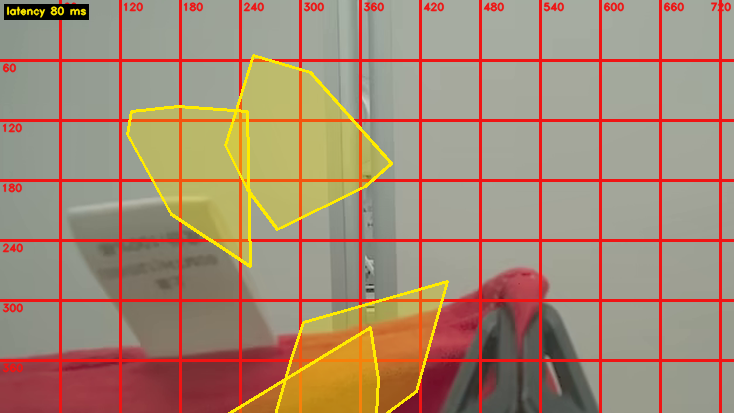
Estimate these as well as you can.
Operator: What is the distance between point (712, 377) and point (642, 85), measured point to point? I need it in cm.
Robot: ~31.7 cm
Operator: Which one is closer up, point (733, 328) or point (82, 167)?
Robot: point (733, 328)
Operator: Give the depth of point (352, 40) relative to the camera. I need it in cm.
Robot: ~72.8 cm
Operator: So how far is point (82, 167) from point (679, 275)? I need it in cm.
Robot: ~78.3 cm
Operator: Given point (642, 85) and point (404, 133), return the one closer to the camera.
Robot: point (642, 85)
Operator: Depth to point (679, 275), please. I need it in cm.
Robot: ~54.7 cm
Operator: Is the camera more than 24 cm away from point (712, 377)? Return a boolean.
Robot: true
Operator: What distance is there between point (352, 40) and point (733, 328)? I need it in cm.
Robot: ~53.7 cm
